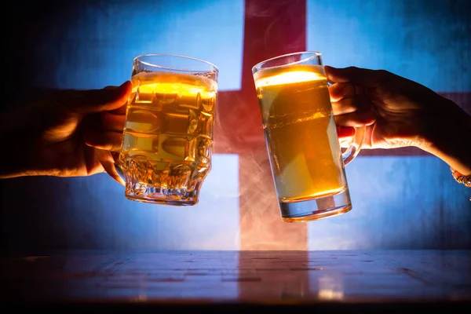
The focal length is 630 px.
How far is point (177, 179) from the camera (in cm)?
64.2
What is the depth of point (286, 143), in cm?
64.3
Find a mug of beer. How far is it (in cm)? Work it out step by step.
Pixel: (304, 136)
Edge pixels: (285, 55), (321, 217)
Span in the image = sqrt((321 - 285)^2 + (217 - 55)^2) = 166 px
Real span: about 17.0 cm
Depth = focal length * real span / span in the image = 630 * 17.0 / 166 = 64.5 cm
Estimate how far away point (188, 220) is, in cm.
92.1
